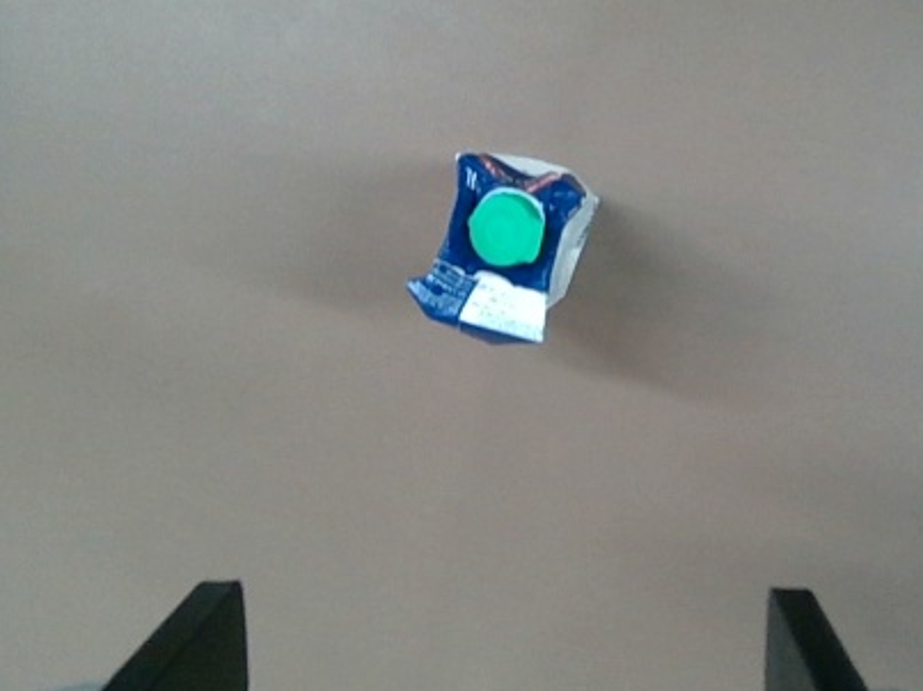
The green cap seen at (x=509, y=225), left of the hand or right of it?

left

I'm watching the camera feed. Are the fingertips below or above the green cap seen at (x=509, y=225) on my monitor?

below

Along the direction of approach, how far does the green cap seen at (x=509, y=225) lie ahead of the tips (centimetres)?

23 centimetres

